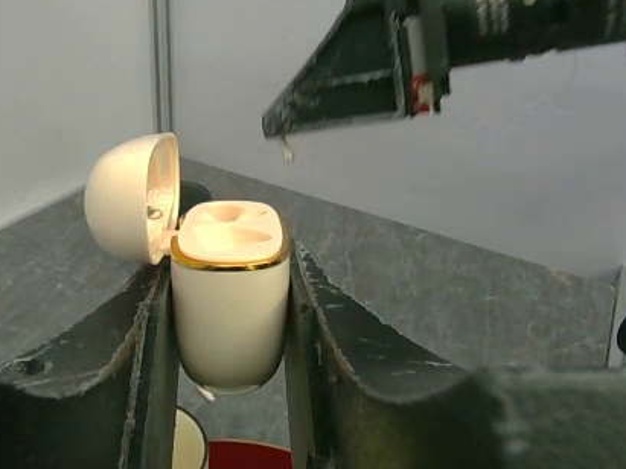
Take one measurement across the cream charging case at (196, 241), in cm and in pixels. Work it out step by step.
Physical span: about 5.1 cm
Opposite edges: (128, 142), (279, 361)
Apparent span = sqrt((279 - 128)^2 + (361 - 142)^2) = 266 px
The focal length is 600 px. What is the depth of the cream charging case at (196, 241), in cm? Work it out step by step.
Distance = focal length * physical span / apparent span = 600 * 5.1 / 266 = 11.5 cm
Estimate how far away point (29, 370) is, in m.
0.074
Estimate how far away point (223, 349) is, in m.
0.107
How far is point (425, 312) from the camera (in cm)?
65.3
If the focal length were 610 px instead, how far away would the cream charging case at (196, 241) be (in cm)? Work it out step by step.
Distance = focal length * physical span / apparent span = 610 * 5.1 / 266 = 11.7 cm
